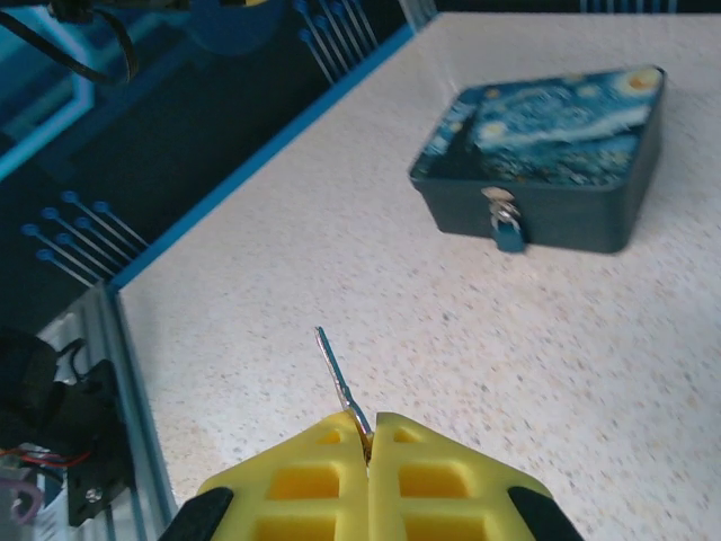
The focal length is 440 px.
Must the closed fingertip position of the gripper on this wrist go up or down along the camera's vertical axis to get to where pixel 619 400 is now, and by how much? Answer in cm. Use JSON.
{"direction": "down", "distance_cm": 4.4}

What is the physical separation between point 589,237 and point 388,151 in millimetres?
303

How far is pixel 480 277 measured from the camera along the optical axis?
1.248 feet

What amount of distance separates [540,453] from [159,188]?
2.210 feet

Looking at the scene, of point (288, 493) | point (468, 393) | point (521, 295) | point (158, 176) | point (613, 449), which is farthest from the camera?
point (158, 176)

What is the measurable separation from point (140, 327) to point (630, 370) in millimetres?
553

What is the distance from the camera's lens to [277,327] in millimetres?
459

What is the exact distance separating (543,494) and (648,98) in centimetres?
34.7

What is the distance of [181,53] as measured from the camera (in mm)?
651

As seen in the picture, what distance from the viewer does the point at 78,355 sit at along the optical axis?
2.000ft

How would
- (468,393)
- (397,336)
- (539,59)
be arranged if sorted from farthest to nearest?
(539,59), (397,336), (468,393)

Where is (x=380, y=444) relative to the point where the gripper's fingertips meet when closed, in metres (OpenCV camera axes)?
(0.002, -0.005, -0.017)

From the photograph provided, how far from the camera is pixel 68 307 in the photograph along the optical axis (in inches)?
28.26

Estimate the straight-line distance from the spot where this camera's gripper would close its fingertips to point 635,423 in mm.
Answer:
243

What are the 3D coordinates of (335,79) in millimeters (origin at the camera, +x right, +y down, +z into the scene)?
(-49, -354, 795)

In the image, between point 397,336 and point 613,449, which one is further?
point 397,336

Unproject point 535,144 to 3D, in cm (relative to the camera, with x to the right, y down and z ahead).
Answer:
(13.4, -10.0, 33.9)

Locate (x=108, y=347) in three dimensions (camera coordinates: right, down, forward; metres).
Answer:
(-0.338, 0.097, 0.583)

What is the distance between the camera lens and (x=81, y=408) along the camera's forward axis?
17.58 inches

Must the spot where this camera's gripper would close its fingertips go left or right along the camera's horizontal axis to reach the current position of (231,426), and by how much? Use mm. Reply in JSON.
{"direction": "left", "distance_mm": 122}

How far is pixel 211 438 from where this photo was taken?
40.7 centimetres

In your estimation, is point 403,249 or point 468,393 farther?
point 403,249

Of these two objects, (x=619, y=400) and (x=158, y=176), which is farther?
(x=158, y=176)

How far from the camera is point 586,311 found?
319mm

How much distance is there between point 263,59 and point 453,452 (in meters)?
0.77

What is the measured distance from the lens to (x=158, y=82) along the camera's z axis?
65.2cm

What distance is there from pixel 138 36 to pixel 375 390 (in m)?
0.60
